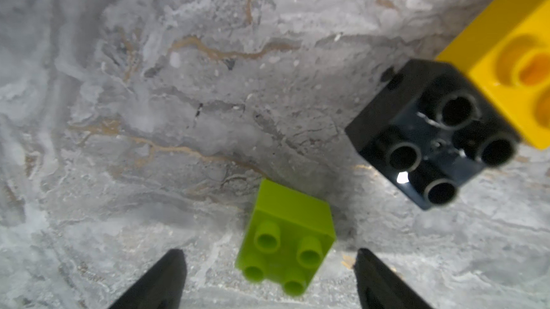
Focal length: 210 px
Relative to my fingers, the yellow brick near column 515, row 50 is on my right.
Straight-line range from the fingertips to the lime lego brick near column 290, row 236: 0.027 m.
